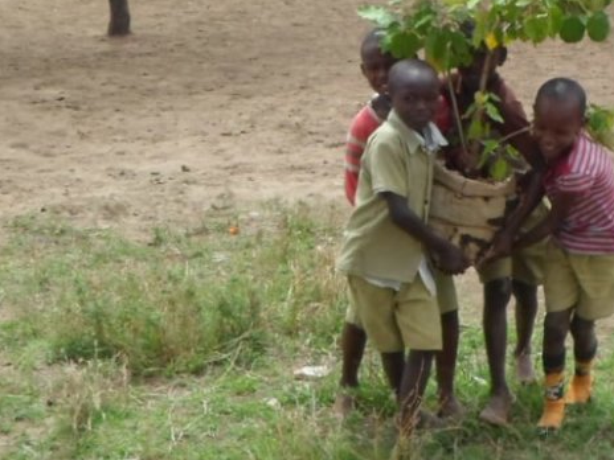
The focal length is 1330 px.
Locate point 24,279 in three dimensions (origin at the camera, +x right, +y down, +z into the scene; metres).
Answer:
(-1.17, 0.21, 5.67)

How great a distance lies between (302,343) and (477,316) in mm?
738

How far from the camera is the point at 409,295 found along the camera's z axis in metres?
3.92

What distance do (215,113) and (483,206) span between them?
543 centimetres

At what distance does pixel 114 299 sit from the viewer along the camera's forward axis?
5.20 m

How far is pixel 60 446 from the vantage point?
413cm

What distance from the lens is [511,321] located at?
5.16 metres

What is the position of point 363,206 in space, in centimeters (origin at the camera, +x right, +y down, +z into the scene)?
(16, -7, 389)

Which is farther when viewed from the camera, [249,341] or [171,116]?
[171,116]

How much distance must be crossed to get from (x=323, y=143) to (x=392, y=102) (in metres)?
4.33

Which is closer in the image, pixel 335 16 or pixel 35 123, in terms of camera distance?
pixel 35 123

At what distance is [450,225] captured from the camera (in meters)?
3.86

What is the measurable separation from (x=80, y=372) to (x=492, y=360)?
54.3 inches

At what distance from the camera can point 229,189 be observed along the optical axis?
23.3 ft

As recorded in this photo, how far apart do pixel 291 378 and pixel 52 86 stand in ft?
19.6

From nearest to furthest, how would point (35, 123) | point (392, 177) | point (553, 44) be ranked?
point (392, 177) → point (35, 123) → point (553, 44)

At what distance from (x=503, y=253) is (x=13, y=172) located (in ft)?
14.0

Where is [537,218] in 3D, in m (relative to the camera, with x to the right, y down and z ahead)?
(0.71, -0.03, 4.08)

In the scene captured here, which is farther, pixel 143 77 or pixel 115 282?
pixel 143 77

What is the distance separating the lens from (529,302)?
4.36 metres

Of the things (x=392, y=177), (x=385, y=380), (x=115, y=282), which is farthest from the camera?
(x=115, y=282)

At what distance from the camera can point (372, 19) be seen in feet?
12.7

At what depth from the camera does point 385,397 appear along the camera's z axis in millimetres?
4323
